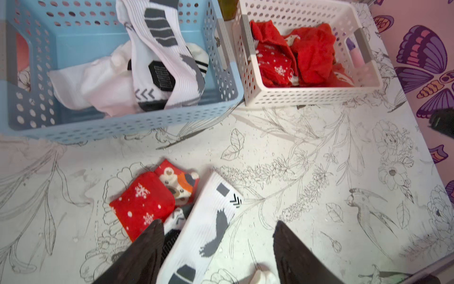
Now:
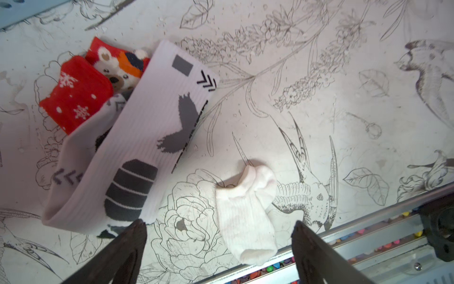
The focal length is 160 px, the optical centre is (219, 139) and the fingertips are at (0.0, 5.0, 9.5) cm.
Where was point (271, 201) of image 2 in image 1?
out of view
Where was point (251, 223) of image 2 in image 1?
out of view
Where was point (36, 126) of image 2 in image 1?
[96, 219]
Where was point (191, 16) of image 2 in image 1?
[229, 152]
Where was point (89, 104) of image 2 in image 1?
[154, 212]
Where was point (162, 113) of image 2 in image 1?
[206, 225]
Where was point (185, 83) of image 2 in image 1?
[222, 201]
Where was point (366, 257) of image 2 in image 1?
out of view
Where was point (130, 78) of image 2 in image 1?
[184, 192]
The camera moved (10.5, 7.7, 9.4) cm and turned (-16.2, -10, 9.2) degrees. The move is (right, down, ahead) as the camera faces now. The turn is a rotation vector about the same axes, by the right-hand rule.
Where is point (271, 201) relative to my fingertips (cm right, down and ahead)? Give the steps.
Same point in image 1: out of view, so can't triangulate
Depth: about 19.2 cm
Right of the camera: about 6.3 cm
Down from the camera: about 7.1 cm
From the fingertips = (right, down, depth) - fingertips = (6.3, 7.1, 19.2) - (0.0, 5.0, 9.5) = (6.3, 2.1, 9.7) cm
Between the fingers? no
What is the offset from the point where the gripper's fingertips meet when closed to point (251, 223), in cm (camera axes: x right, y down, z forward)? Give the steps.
Same point in image 1: out of view, so can't triangulate
Depth: about 19.0 cm
Right of the camera: about 3.9 cm
Down from the camera: about 9.4 cm
From the fingertips = (right, down, depth) - fingertips = (3.9, 9.4, 19.0) - (0.0, 5.0, 9.5) = (3.9, 4.4, 9.5) cm
Between the fingers? no
